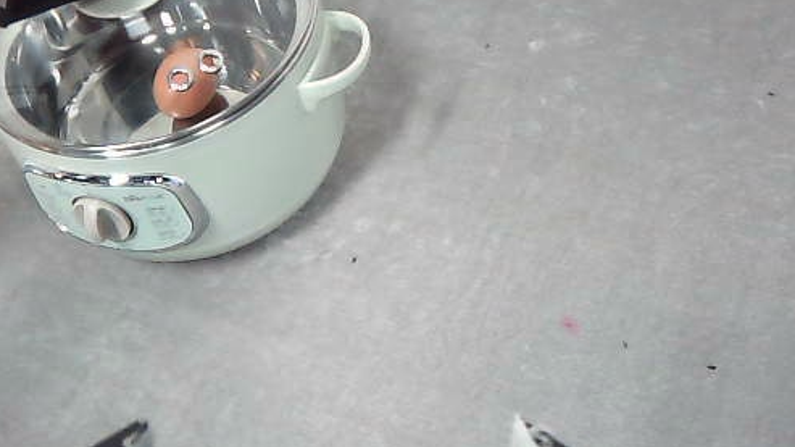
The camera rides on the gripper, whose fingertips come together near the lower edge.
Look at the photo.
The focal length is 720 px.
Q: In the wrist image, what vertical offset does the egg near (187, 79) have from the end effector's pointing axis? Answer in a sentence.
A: Seen from the wrist camera, the egg near (187, 79) sits off the gripper axis vertically, at 30 mm up.
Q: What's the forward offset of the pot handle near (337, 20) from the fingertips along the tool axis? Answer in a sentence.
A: The approach depth from the fingertips to the pot handle near (337, 20) is about 405 mm.
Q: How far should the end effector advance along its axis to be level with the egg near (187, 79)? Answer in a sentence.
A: Moving straight along its axis, the tool tip reaches the level of the egg near (187, 79) after 432 mm.
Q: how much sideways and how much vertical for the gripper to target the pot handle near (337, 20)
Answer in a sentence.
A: To line the gripper up with the pot handle near (337, 20), it should move 4 mm to the left and 70 mm up.
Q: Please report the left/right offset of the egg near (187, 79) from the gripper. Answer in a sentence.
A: The side-to-side move that centers the gripper on the egg near (187, 79) is 112 mm to the left.
